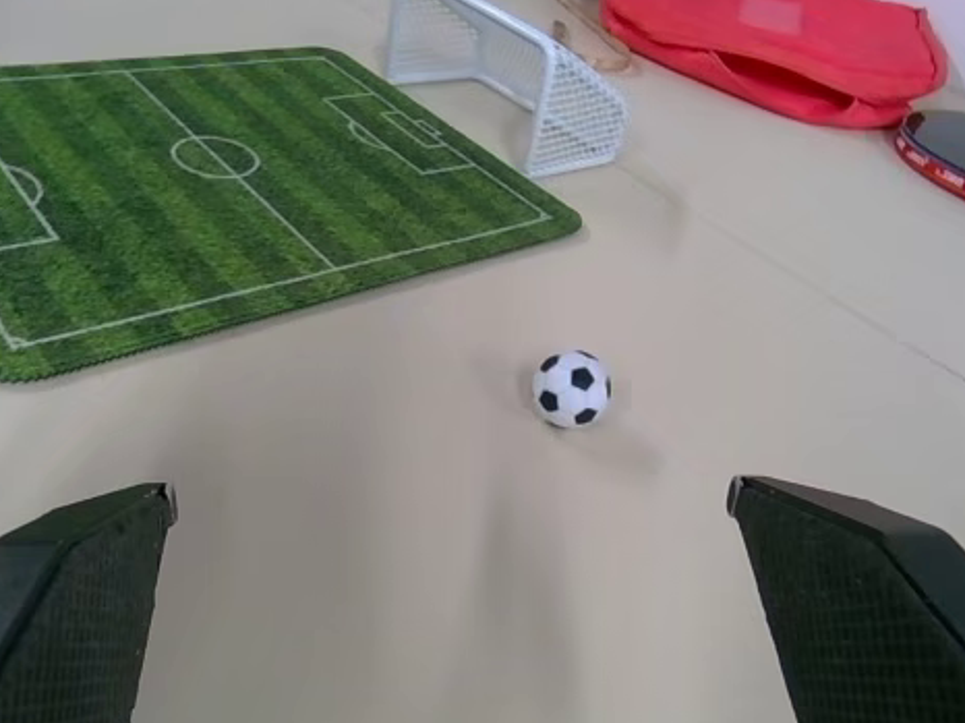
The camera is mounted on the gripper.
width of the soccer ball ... 23mm
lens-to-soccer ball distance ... 238mm
